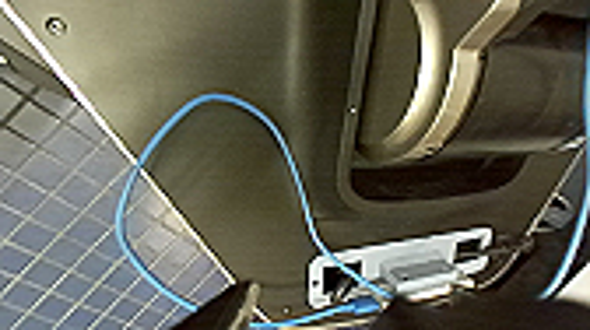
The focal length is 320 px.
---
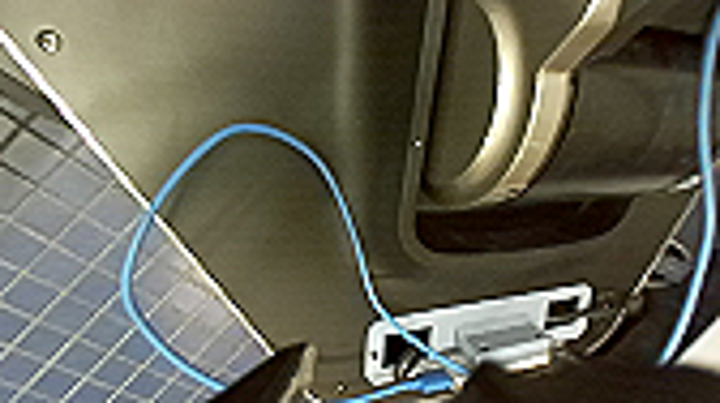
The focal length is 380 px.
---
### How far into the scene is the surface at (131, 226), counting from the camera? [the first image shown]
55.8 centimeters

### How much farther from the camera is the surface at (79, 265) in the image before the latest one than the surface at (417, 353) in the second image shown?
26.5 centimeters

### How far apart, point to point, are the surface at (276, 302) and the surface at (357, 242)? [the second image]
6.4 centimeters

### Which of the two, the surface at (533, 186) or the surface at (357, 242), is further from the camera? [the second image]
the surface at (357, 242)

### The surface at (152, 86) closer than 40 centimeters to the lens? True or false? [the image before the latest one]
true

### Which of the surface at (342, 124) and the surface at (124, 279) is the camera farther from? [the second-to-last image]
the surface at (124, 279)

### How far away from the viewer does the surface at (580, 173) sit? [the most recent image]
19.4 centimeters

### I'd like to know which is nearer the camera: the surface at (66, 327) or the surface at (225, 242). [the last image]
the surface at (225, 242)

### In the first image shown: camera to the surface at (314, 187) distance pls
25.2 centimeters

